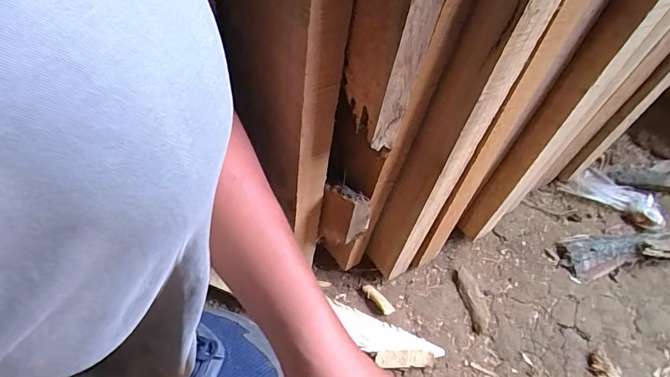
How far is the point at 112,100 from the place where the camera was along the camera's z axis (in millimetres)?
89

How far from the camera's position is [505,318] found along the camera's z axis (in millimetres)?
526

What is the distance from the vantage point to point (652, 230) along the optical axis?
584 millimetres

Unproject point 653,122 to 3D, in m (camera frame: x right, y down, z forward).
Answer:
(0.489, -0.101, 0.653)

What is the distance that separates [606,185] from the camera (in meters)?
0.626

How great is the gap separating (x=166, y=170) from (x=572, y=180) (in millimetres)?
652

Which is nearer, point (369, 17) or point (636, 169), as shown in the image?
point (369, 17)

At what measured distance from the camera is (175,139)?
0.107 meters

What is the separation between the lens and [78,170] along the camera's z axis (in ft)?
0.297

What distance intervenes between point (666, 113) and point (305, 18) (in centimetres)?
64.6

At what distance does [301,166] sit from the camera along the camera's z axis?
35.6 cm

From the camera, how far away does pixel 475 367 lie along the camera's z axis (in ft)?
1.632

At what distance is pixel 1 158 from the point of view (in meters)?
0.079

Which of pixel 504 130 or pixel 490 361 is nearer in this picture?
pixel 504 130

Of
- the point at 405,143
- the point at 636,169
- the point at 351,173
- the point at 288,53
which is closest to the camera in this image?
the point at 288,53

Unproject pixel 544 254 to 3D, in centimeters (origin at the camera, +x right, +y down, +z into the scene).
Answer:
(28.2, 8.8, 57.2)

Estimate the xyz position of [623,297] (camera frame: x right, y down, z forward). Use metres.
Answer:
(0.367, 0.139, 0.541)

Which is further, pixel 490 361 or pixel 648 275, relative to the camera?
pixel 648 275

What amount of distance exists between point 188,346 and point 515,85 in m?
0.293

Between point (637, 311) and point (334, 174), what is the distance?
1.389ft

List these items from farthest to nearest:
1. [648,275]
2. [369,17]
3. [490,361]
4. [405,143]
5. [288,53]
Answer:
[648,275] > [490,361] > [405,143] > [288,53] > [369,17]

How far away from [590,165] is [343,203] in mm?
441

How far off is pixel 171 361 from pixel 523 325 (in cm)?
41.4
